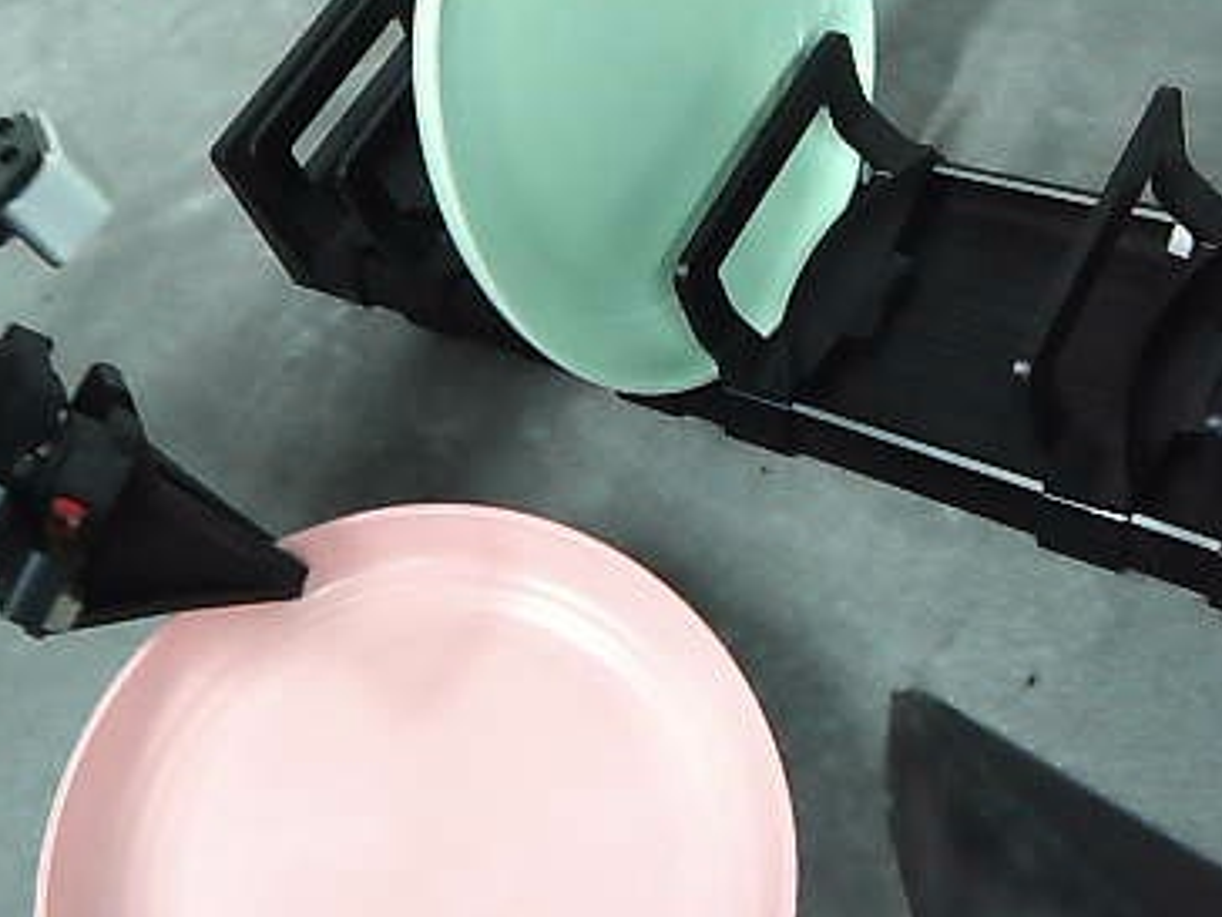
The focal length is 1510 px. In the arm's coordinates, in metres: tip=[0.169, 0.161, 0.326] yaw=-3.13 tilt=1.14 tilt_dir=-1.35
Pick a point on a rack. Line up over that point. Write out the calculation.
Rack: pixel (1129, 401)
Where the gripper would land: below the image
Offset right in the image ~ 0.097 m
Offset up in the image ~ 0.216 m
Image right, in the arm's axes = (cos(yaw), sin(yaw)) = (cos(-3.13), sin(-3.13)) = (-1.000, -0.012)
Image up, in the arm's axes = (-sin(yaw), cos(yaw)) = (0.012, -1.000)
Move = offset right * image right + offset up * image up = 0.097 * (-1.000, -0.012) + 0.216 * (0.012, -1.000) = (-0.094, -0.217) m
New position = tip + move = (0.169, 0.161) + (-0.094, -0.217) = (0.075, -0.056) m
Length of the move = sqrt((-0.094)**2 + (-0.217)**2) = 0.236 m
Lined up before moving (within 0.02 m)? 0.236 >= 0.02, so no
